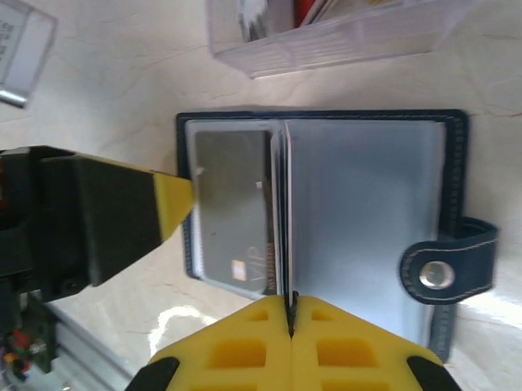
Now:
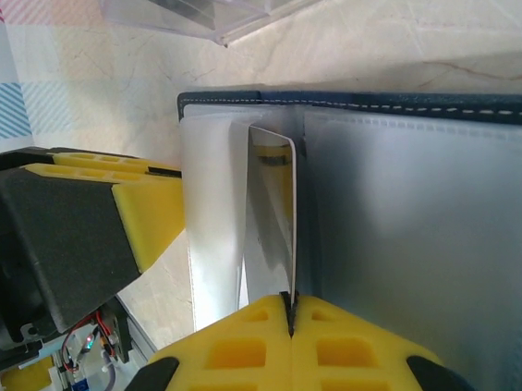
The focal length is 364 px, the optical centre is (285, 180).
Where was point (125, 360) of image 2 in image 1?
[47, 370]
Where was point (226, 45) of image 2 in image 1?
[252, 78]
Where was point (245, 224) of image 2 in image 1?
[265, 202]
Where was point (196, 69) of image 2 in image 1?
[217, 91]
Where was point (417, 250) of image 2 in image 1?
[391, 207]
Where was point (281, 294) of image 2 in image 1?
on the gripper
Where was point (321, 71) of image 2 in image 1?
[331, 105]
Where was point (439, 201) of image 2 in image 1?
[405, 180]
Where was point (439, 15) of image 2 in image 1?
[407, 86]
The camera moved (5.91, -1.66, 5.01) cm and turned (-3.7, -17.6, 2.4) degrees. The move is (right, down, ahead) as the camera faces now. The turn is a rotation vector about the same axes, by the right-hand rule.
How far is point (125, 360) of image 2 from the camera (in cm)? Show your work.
In image 1: (47, 370)
Lens distortion: small
Corrected for the turn = (47, 370) rotated by (3.7, 17.6, -2.4) degrees = (194, 325)
Shift in x = 194 − 125 = 69 px
Pixels from centre = 194 − 285 = -91 px
Depth = (focal length × move right − pixels from centre × move ahead) ÷ shift = (364 × 5.91 − (-91) × 5.01) ÷ 69 = (2151.24 − (-455.91)) ÷ 69 = 2607.15 ÷ 69 = 37.8 cm
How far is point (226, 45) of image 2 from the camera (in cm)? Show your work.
In image 1: (252, 78)
Lens distortion: small
Corrected for the turn = (252, 78) rotated by (3.7, 17.6, -2.4) degrees = (361, 49)
Shift in x = 361 − 226 = 135 px
Pixels from centre = 361 − 285 = 76 px
Depth = (focal length × move right − pixels from centre × move ahead) ÷ shift = (364 × 5.91 − 76 × 5.01) ÷ 135 = (2151.24 − 380.76) ÷ 135 = 1770.48 ÷ 135 = 13.1 cm
